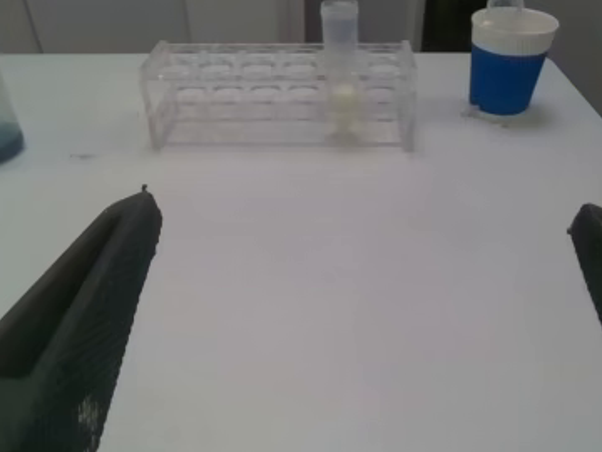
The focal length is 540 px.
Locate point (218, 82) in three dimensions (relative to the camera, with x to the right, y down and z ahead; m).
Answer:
(-0.077, -0.134, 0.515)

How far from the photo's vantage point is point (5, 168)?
0.489 meters

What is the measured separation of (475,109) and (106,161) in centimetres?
35.9

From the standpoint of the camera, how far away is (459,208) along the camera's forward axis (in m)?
0.418

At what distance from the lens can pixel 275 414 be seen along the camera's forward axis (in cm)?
28.3

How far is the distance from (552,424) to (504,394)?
0.027 meters

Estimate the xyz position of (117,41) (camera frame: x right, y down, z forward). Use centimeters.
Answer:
(-47.1, -47.5, 142.5)

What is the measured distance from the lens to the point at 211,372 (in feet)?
1.003

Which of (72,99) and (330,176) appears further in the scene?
(72,99)

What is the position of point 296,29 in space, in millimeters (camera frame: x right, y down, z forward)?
(-8, -406, 1135)

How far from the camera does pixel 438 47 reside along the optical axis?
2461mm

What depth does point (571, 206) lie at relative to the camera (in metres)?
0.415

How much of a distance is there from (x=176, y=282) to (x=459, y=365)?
187 millimetres

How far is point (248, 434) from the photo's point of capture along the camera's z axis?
0.275m

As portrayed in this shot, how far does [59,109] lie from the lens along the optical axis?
0.580 meters

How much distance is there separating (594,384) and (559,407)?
2.8cm

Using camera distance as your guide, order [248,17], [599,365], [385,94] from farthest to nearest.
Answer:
[248,17] > [385,94] > [599,365]

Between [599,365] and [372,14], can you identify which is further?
[372,14]

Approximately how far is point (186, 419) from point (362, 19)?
3.858 feet

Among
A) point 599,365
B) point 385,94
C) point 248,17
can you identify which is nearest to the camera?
point 599,365

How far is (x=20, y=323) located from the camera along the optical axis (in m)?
0.086

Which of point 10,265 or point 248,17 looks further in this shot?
point 248,17

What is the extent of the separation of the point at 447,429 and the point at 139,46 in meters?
1.382
